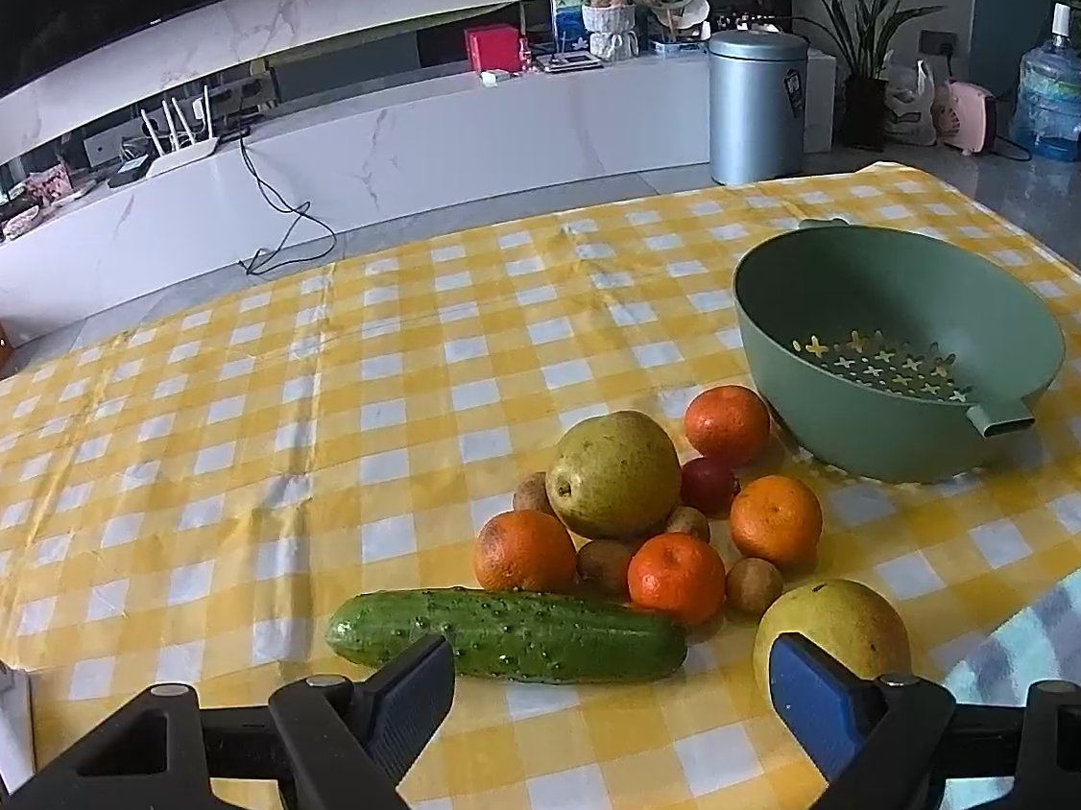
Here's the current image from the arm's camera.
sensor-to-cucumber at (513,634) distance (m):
0.284
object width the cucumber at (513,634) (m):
0.037
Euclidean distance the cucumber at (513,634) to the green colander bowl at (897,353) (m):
0.329
